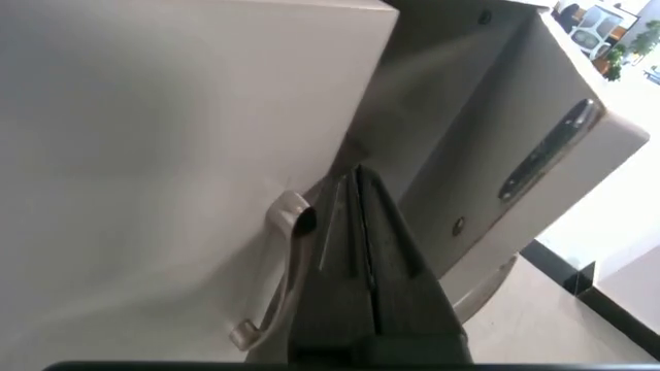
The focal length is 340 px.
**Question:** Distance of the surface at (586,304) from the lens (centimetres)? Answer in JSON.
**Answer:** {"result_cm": 108.5}

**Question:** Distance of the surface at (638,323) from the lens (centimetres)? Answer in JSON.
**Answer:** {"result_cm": 99.7}

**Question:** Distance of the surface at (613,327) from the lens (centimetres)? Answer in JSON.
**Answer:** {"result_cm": 103.6}

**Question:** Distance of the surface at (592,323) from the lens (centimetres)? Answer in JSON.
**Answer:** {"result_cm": 103.3}

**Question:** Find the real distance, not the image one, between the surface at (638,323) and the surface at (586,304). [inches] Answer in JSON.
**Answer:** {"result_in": 5.0}

